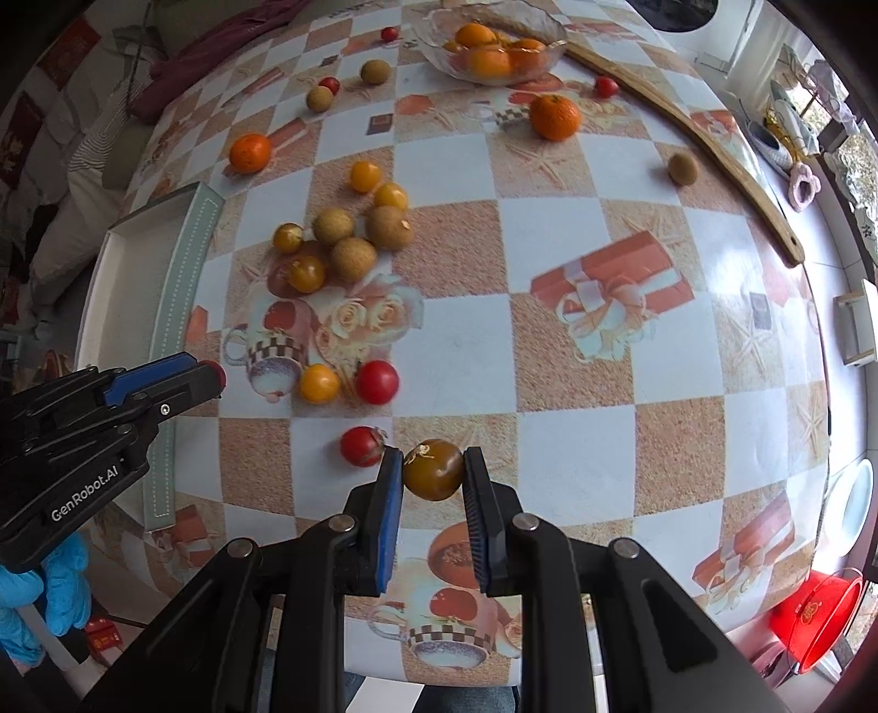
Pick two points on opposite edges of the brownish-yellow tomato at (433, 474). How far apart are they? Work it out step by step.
Physical size ≈ 2.2 cm
Edge pixels: (433, 439), (433, 501)
Apparent size = 501 − 439 = 62 px
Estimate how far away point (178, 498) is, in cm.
20.7
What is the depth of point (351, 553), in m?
0.068
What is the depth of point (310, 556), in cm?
6.1
